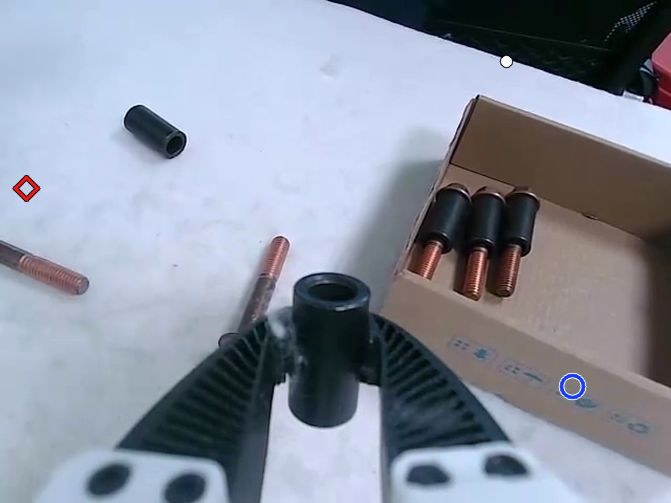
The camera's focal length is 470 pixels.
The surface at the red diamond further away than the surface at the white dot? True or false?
False.
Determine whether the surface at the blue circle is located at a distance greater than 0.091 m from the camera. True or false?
True.
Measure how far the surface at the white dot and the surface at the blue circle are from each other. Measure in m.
Approximately 0.278 m.
